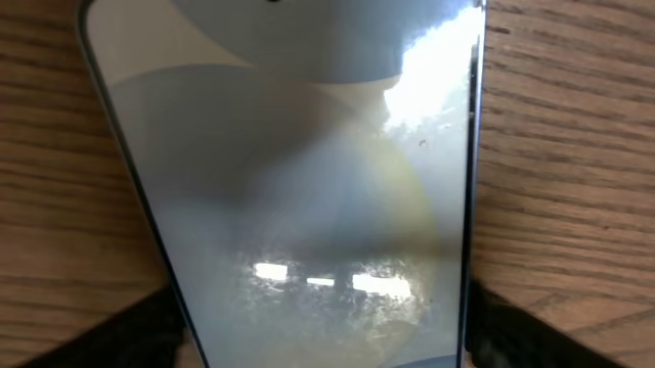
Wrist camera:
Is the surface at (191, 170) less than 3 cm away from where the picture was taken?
No.
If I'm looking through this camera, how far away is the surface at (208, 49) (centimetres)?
6.1 cm.
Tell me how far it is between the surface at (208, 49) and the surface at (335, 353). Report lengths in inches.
3.3 in.
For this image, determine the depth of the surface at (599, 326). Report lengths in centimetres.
10.4 cm.
